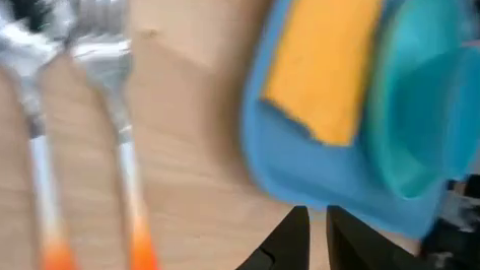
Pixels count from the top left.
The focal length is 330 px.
How far does the fork at <98, 49> sit from the gripper fingertips? Tell me briefly.
The fingertips are 15.7 cm from the fork at <98, 49>.
how to center the jaws on the spoon at <17, 47>? left or right, up or down, how much
Tell me briefly.
Needs 13.4 cm to the left and 5.3 cm up to point at the spoon at <17, 47>.
After a 10 cm push forward along its pointing axis, is the end effector still shy of the spoon at <17, 47>?
No.
